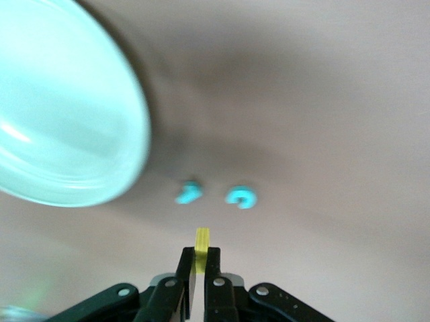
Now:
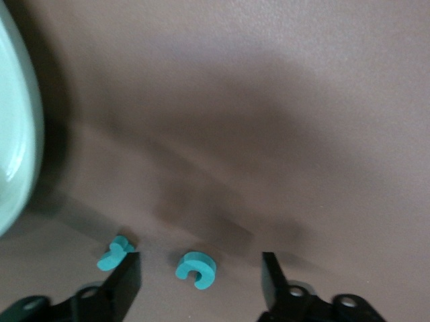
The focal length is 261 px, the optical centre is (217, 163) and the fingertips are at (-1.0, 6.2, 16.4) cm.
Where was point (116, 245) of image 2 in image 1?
[188, 187]
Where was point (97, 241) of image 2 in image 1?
[178, 183]
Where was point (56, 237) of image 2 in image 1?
[153, 184]
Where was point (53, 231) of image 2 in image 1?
[151, 180]
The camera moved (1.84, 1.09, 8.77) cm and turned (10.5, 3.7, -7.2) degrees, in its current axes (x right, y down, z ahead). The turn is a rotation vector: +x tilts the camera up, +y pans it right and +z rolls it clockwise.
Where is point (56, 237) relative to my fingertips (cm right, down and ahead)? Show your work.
Match in image 1: (153, 184)
Lens distortion: small
Corrected for the turn = (153, 184) rotated by (-10.5, -3.7, 7.2) degrees = (127, 224)
Parallax in x = 127 - 56 = 71 px
Pixels from centre = 127 - 217 = -90 px
Depth = (focal length * move right - pixels from centre * move ahead) / parallax = (261 * 1.84 - (-90) * 8.77) / 71 = (480.24 - (-789.3)) / 71 = 1269.54 / 71 = 17.9 cm
Right of the camera = (x - centre x) * depth / focal length = (56 - 217) * 17.9 / 261 = -11.0 cm
Down from the camera = (y - centre y) * depth / focal length = (237 - 163) * 17.9 / 261 = 5.1 cm
Offset = (right, down, depth) - fingertips = (-11.0, 5.1, 17.9) - (-1.0, 6.2, 16.4) = (-10.0, -1.1, 1.5) cm
Would the fingertips close on that exact spot? no
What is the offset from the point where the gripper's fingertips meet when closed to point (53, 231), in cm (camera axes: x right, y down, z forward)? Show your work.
Match in image 1: (151, 180)
Lens distortion: small
Corrected for the turn = (151, 180) rotated by (-10.5, -3.7, 7.2) degrees = (126, 220)
Parallax in x = 126 - 53 = 73 px
Pixels from centre = 126 - 217 = -91 px
Depth = (focal length * move right - pixels from centre * move ahead) / parallax = (261 * 1.84 - (-91) * 8.77) / 73 = (480.24 - (-798.07)) / 73 = 1278.31 / 73 = 17.5 cm
Right of the camera = (x - centre x) * depth / focal length = (53 - 217) * 17.5 / 261 = -11.0 cm
Down from the camera = (y - centre y) * depth / focal length = (231 - 163) * 17.5 / 261 = 4.6 cm
Offset = (right, down, depth) - fingertips = (-11.0, 4.6, 17.5) - (-1.0, 6.2, 16.4) = (-10.0, -1.6, 1.1) cm
Would the fingertips close on that exact spot? no
